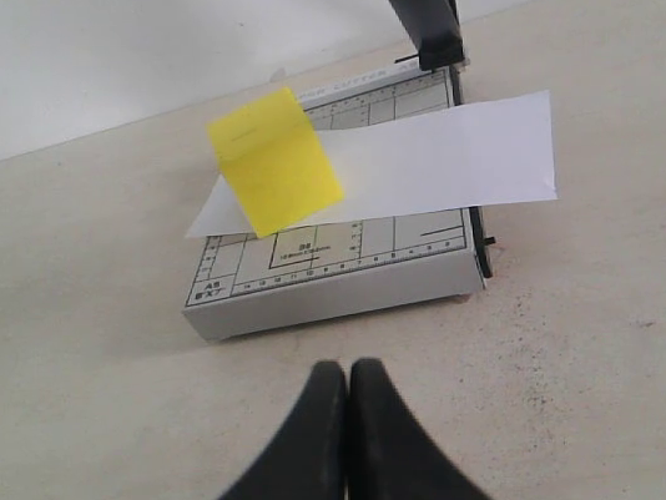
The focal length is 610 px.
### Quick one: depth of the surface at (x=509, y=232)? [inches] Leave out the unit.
14.6

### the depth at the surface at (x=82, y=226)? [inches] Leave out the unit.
23.4

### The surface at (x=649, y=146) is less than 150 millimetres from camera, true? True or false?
false

